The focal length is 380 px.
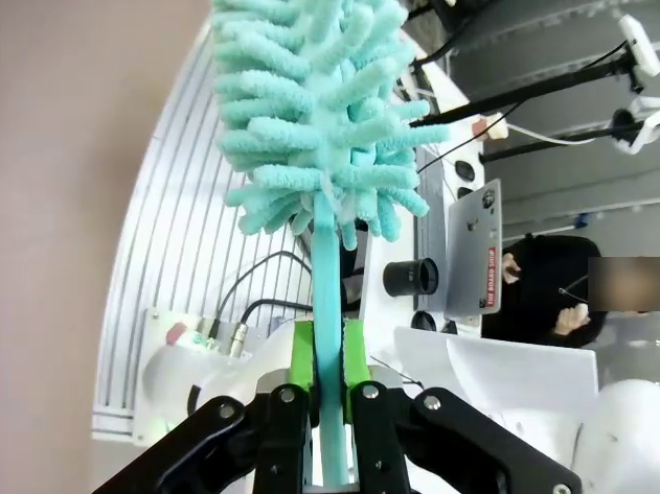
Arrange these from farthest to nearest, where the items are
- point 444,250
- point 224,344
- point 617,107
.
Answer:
point 617,107
point 444,250
point 224,344

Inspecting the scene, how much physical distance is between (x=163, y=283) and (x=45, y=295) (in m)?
0.253

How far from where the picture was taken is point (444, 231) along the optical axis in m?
1.034

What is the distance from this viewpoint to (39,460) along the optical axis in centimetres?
30.8

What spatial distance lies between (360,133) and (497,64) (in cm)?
337.9

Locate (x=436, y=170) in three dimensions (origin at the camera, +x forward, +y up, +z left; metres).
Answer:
(1.047, 0.220, -0.306)

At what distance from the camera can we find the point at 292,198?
12.7cm

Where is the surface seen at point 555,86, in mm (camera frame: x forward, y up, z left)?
(367, 192, -268)

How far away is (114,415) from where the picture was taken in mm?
511

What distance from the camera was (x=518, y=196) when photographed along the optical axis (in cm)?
259.8

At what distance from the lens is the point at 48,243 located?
0.365m

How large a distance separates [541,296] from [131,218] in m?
1.521

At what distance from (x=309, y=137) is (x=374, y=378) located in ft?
0.255

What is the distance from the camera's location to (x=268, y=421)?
99 mm

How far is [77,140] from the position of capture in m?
0.397

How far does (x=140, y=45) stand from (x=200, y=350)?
0.478 meters

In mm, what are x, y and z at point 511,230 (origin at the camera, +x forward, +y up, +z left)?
(2589, 127, -1346)

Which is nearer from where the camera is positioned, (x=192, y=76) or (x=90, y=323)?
(x=90, y=323)

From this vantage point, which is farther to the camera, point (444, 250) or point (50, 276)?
point (444, 250)

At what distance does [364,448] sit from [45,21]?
23.86 inches

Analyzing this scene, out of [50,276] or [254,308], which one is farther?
[254,308]

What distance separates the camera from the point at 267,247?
2.498 ft

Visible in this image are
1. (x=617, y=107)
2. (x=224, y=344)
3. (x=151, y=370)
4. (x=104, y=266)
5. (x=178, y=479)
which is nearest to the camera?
(x=178, y=479)
